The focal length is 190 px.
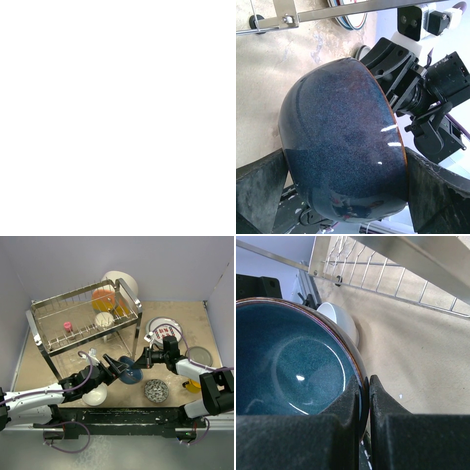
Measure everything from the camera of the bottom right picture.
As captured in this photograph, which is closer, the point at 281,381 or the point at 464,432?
the point at 464,432

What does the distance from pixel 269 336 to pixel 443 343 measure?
0.589 feet

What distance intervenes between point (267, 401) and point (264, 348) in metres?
0.05

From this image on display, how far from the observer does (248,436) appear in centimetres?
3.4

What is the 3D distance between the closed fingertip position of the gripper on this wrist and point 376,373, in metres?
0.16

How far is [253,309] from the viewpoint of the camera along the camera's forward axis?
0.451 feet

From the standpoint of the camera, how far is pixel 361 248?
1.231 feet

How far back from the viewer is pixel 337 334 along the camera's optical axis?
0.388ft

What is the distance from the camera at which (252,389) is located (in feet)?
0.59

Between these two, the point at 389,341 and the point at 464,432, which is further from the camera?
the point at 389,341

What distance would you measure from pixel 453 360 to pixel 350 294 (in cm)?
26.5

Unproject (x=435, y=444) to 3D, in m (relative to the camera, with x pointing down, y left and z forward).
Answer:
(0.015, -0.013, 0.030)

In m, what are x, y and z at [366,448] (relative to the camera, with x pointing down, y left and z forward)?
(0.156, -0.023, 0.309)

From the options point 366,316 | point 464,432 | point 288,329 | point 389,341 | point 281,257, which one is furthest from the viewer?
point 281,257

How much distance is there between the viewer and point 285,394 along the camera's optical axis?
0.607 feet

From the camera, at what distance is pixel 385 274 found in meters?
0.31

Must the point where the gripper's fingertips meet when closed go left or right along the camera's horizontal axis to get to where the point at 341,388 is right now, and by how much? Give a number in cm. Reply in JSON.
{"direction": "left", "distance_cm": 1.9}

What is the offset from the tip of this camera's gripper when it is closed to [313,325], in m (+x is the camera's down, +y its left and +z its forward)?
(-0.039, 0.040, 0.003)

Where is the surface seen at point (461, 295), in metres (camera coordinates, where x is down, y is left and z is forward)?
(-0.026, -0.049, 0.083)

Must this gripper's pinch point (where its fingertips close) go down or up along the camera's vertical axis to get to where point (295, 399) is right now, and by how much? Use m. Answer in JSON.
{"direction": "down", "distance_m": 0.026}

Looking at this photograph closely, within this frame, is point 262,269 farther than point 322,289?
Yes

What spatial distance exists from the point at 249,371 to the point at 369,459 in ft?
0.75

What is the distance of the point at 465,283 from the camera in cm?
6.7

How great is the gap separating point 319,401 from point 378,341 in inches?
6.45

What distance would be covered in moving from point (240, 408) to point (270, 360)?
50 millimetres

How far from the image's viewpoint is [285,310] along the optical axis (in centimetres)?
13.9

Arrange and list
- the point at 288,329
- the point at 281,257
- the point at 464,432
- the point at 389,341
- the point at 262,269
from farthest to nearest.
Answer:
the point at 262,269 → the point at 281,257 → the point at 389,341 → the point at 288,329 → the point at 464,432
